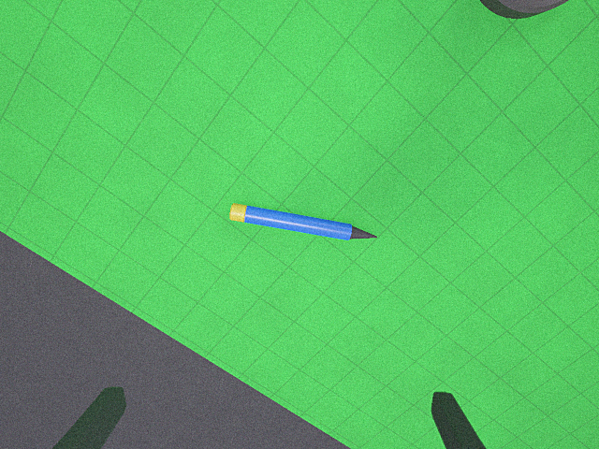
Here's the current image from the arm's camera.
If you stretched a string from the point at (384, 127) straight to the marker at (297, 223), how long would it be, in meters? 0.111 meters
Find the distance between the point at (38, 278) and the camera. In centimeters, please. I'd say 102.6 centimeters.
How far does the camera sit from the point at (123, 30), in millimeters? Close to 257 millimeters.
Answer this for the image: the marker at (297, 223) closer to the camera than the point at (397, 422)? yes
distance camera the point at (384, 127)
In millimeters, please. The depth is 283 millimeters.
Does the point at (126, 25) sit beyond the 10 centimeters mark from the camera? yes
